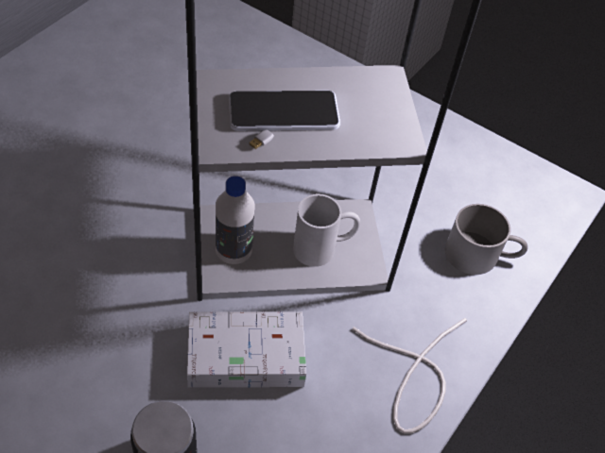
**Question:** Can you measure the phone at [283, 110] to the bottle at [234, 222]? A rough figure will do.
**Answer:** 0.2 meters

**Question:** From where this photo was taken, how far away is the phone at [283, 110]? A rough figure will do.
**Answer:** 1.1 meters

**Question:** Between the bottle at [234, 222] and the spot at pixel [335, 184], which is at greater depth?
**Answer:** the spot at pixel [335, 184]

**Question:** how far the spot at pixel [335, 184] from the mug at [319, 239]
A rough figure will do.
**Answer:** 0.2 meters

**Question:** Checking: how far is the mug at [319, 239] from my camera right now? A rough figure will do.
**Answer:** 1.2 meters

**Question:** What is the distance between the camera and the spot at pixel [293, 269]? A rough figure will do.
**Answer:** 1.3 meters

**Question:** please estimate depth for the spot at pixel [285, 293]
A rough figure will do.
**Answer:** 1.3 meters

